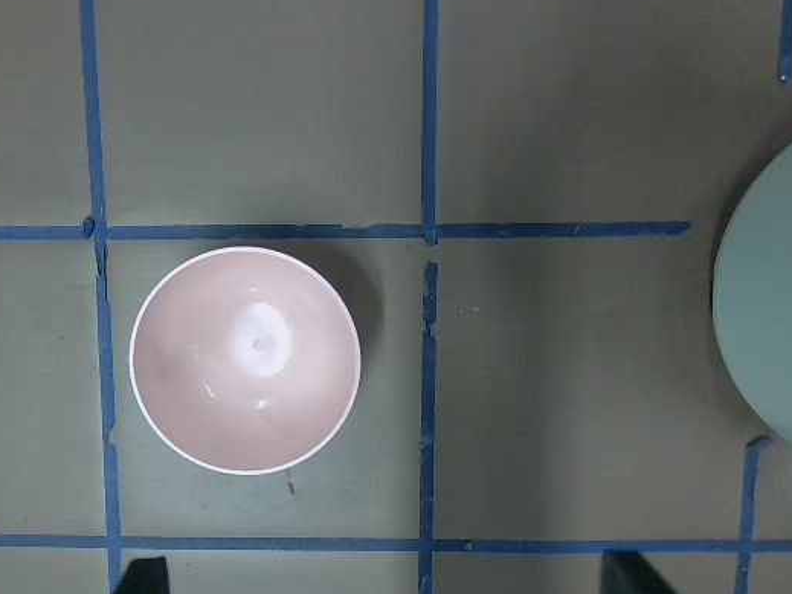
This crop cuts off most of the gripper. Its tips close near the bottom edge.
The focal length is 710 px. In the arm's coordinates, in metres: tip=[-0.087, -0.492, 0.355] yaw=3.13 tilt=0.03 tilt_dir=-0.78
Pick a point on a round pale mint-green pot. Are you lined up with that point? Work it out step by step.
Round pale mint-green pot: at (775, 310)
Spot straight below the gripper: (359, 368)
Gap right in the image: about 0.260 m
Gap up in the image: about 0.031 m
Image right, in the arm's axes = (cos(yaw), sin(yaw)) = (cos(3.13), sin(3.13)) = (-1.000, 0.012)
Image up, in the arm's axes = (-sin(yaw), cos(yaw)) = (-0.012, -1.000)
Move = gap right * image right + gap up * image up = 0.260 * (-1.000, 0.012) + 0.031 * (-0.012, -1.000) = (-0.260, -0.028) m
Goal = tip + move = (-0.087, -0.492) + (-0.260, -0.028) = (-0.347, -0.520) m
Length of the move = sqrt((-0.260)^2 + (-0.028)^2) = 0.262 m
Lined up (within 0.02 m)? 0.262 >= 0.02, so no
